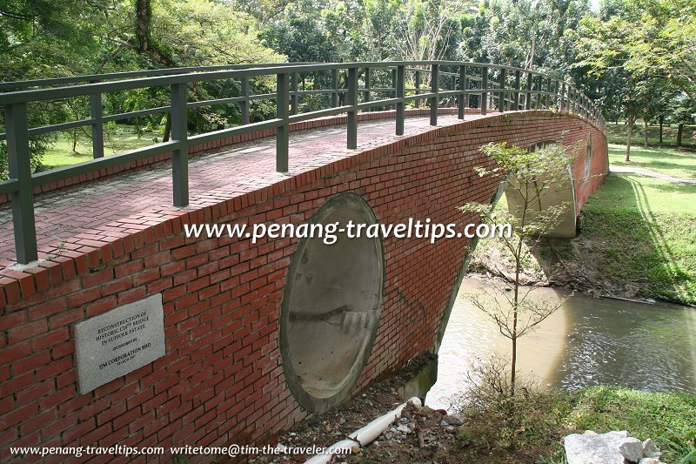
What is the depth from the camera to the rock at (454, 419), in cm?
653.9
